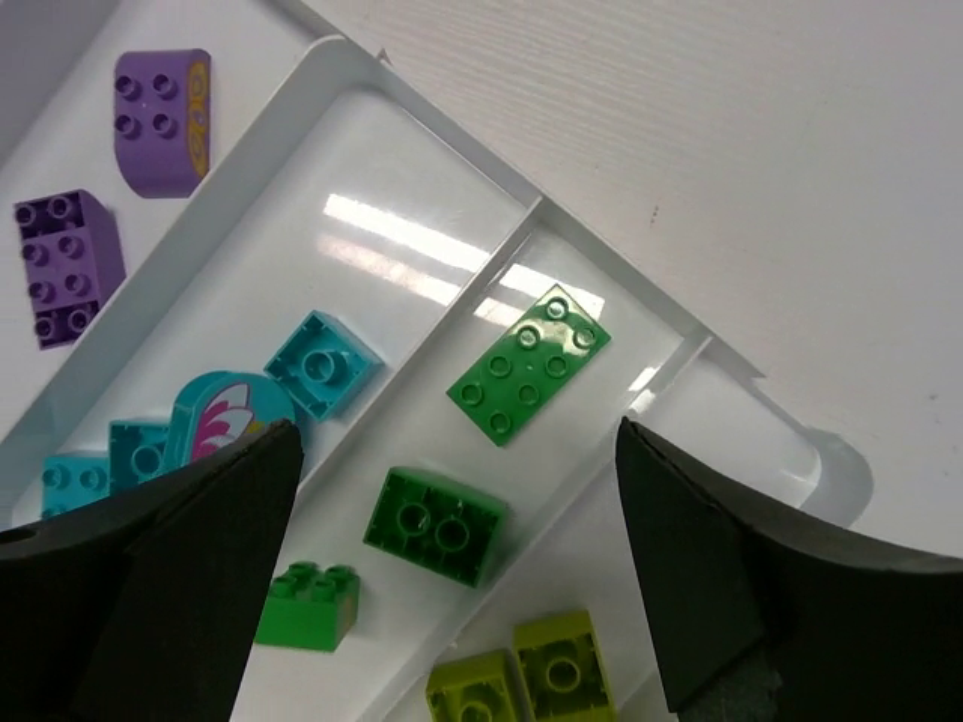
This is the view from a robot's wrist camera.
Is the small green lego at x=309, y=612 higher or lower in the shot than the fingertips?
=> lower
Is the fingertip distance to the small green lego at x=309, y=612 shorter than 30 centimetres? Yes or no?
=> yes
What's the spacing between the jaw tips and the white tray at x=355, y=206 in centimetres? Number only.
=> 14.2
